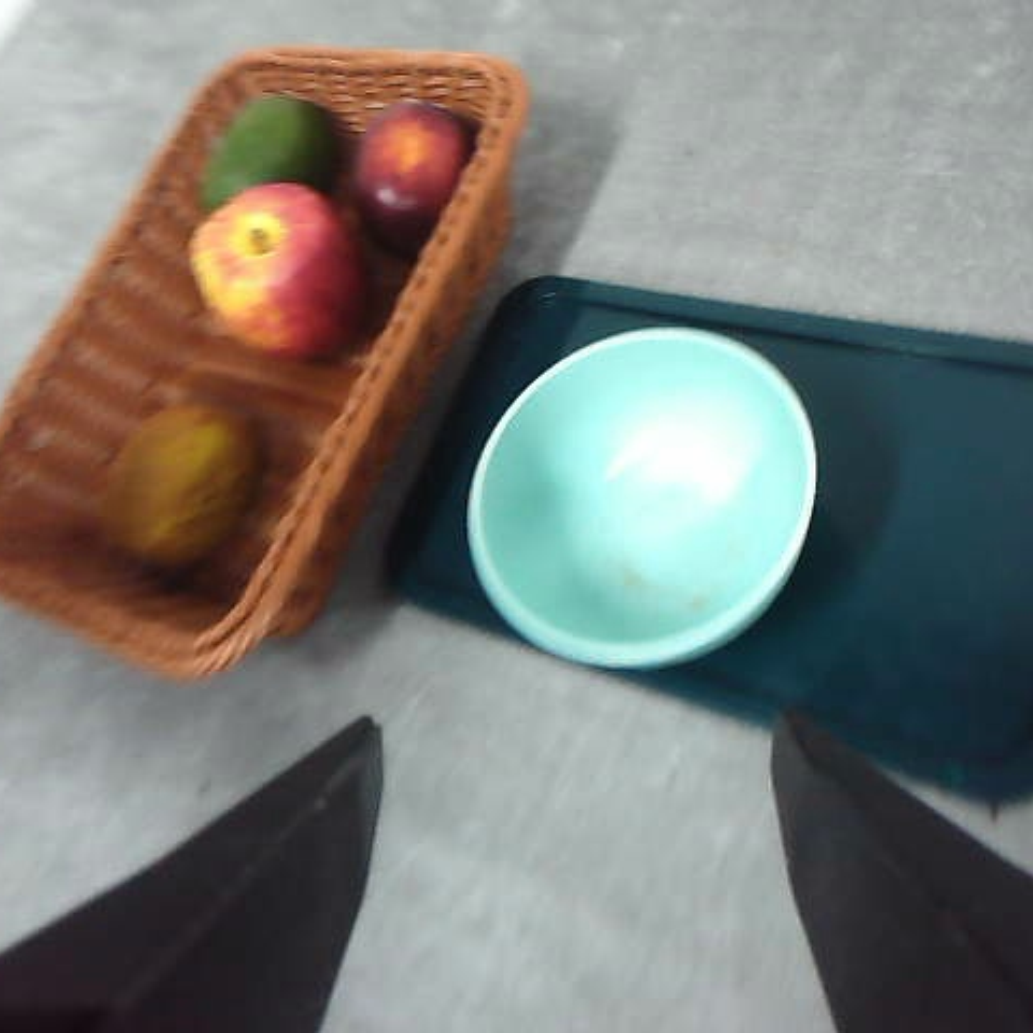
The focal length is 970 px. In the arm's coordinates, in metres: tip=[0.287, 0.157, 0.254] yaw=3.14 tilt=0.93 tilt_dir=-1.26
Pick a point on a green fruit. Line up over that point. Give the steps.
Green fruit: at (280, 138)
Going straight down, the gripper lands at: (843, 926)
Gap right in the image ≈ -0.201 m
Gap up in the image ≈ 0.336 m
Image right, in the arm's axes = (cos(yaw), sin(yaw)) = (cos(3.14), sin(3.14)) = (-1.000, 0.002)
Image up, in the arm's axes = (-sin(yaw), cos(yaw)) = (-0.002, -1.000)
Move = gap right × image right + gap up × image up = -0.201 × (-1.000, 0.002) + 0.336 × (-0.002, -1.000) = (0.200, -0.336) m
New position = tip + move = (0.287, 0.157) + (0.200, -0.336) = (0.487, -0.179) m
Distance to move = √(0.200² + (-0.336)²) = 0.391 m
Lined up before the move (within 0.02 m)? 0.391 ≥ 0.02, so no
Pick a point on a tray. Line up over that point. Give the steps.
Tray: at (935, 625)
Going straight down, the gripper lands at: (843, 926)
Gap right in the image ≈ 0.043 m
Gap up in the image ≈ 0.093 m
Image right, in the arm's axes = (cos(yaw), sin(yaw)) = (cos(3.14), sin(3.14)) = (-1.000, 0.002)
Image up, in the arm's axes = (-sin(yaw), cos(yaw)) = (-0.002, -1.000)
Move = gap right × image right + gap up × image up = 0.043 × (-1.000, 0.002) + 0.093 × (-0.002, -1.000) = (-0.043, -0.093) m
New position = tip + move = (0.287, 0.157) + (-0.043, -0.093) = (0.244, 0.064) m
Distance to move = √((-0.043)² + (-0.093)²) = 0.102 m
Lined up before the move (within 0.02 m)? 0.102 ≥ 0.02, so no
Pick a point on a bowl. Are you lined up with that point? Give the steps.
Bowl: at (644, 485)
Going straight down, the gripper lands at: (843, 926)
Gap right in the image ≈ -0.054 m
Gap up in the image ≈ 0.161 m
Image right, in the arm's axes = (cos(yaw), sin(yaw)) = (cos(3.14), sin(3.14)) = (-1.000, 0.002)
Image up, in the arm's axes = (-sin(yaw), cos(yaw)) = (-0.002, -1.000)
Move = gap right × image right + gap up × image up = -0.054 × (-1.000, 0.002) + 0.161 × (-0.002, -1.000) = (0.054, -0.161) m
New position = tip + move = (0.287, 0.157) + (0.054, -0.161) = (0.341, -0.004) m
Distance to move = √(0.054² + (-0.161)²) = 0.170 m
Lined up (within 0.02 m)? 0.170 ≥ 0.02, so no
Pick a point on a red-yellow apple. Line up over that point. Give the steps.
Red-yellow apple: at (276, 252)
Going straight down, the gripper lands at: (843, 926)
Gap right in the image ≈ -0.187 m
Gap up in the image ≈ 0.260 m
Image right, in the arm's axes = (cos(yaw), sin(yaw)) = (cos(3.14), sin(3.14)) = (-1.000, 0.002)
Image up, in the arm's axes = (-sin(yaw), cos(yaw)) = (-0.002, -1.000)
Move = gap right × image right + gap up × image up = -0.187 × (-1.000, 0.002) + 0.260 × (-0.002, -1.000) = (0.186, -0.260) m
New position = tip + move = (0.287, 0.157) + (0.186, -0.260) = (0.473, -0.103) m
Distance to move = √(0.186² + (-0.260)²) = 0.320 m
Lined up before the move (within 0.02 m)? 0.320 ≥ 0.02, so no
